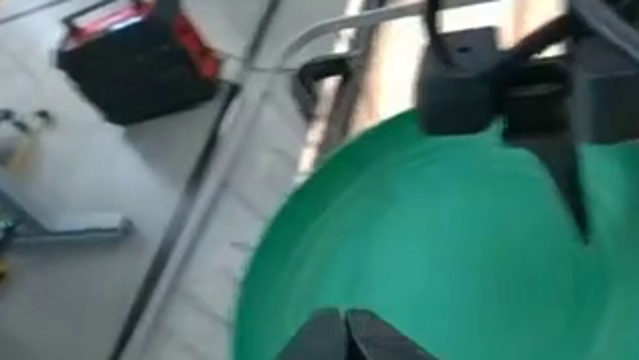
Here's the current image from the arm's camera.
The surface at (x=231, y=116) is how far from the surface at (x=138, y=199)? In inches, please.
17.1
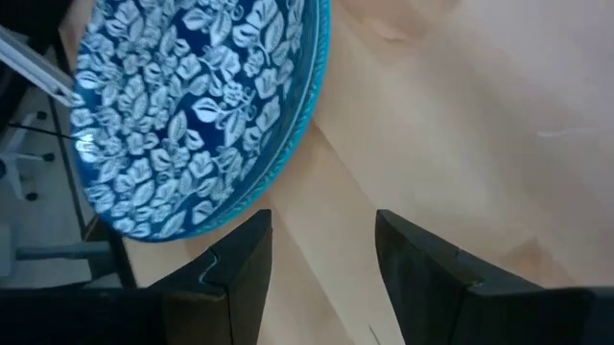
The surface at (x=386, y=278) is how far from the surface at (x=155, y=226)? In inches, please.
5.2
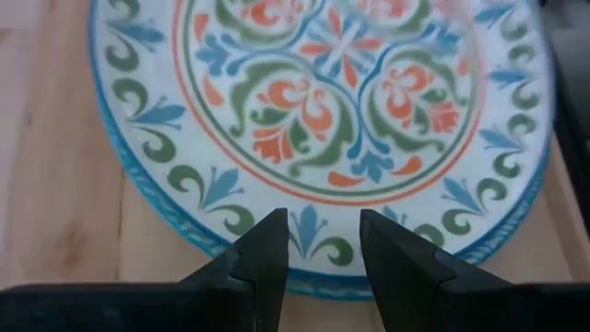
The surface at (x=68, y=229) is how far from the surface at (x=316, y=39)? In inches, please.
5.0
